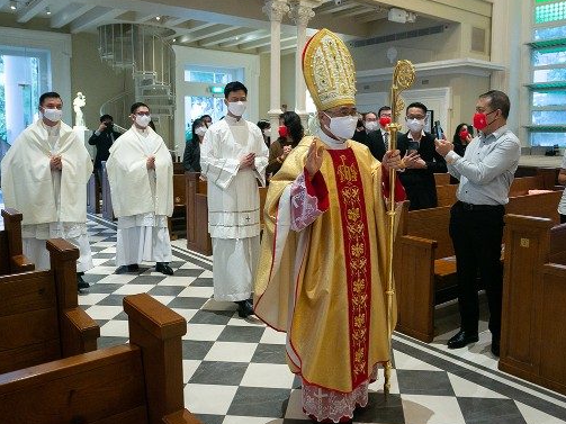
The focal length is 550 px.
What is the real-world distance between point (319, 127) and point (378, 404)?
1.44 metres

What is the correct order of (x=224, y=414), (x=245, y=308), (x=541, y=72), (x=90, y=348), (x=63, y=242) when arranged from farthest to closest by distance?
(x=541, y=72) > (x=245, y=308) > (x=224, y=414) > (x=63, y=242) > (x=90, y=348)

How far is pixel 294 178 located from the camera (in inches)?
96.1

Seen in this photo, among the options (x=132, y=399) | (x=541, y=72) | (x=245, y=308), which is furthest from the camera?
(x=541, y=72)

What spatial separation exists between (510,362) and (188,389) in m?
1.84

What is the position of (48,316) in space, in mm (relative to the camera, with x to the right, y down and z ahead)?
(-844, 378, 2026)

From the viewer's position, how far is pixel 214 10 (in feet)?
30.6

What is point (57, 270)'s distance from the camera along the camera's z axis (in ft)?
6.66

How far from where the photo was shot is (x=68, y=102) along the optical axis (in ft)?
40.5

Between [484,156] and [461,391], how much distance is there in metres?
1.36

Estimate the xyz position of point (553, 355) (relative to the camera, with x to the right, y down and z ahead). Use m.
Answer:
(1.47, 0.78, 2.91)

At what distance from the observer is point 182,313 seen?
14.1ft

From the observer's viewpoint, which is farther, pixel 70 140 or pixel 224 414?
pixel 70 140

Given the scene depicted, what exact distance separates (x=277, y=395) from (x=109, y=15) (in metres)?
9.67

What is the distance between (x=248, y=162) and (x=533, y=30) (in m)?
7.93

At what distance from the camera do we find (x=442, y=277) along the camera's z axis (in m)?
3.75

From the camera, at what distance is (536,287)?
117 inches

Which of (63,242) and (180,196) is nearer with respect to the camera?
(63,242)

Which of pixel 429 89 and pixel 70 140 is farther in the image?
pixel 429 89

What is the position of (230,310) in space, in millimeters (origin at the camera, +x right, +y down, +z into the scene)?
(-417, 786, 4382)

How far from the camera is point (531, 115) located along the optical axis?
9.92 m

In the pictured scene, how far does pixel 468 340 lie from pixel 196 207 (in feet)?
12.2

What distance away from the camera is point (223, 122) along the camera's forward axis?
424 centimetres
